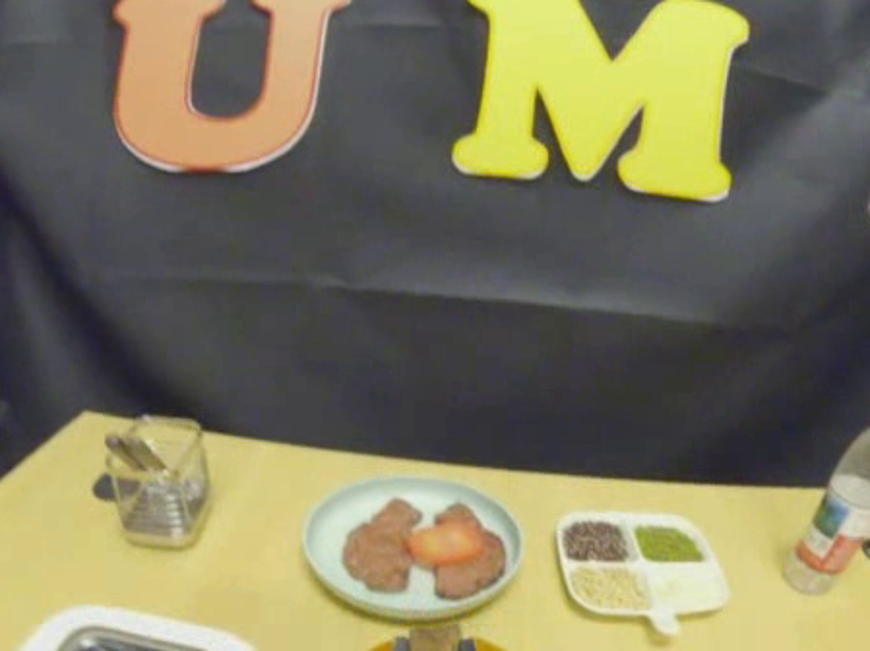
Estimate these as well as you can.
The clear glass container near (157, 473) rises 5.1 inches from the tabletop.
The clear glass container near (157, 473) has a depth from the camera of 19.4 inches.
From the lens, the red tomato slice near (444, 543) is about 21.9 inches away.
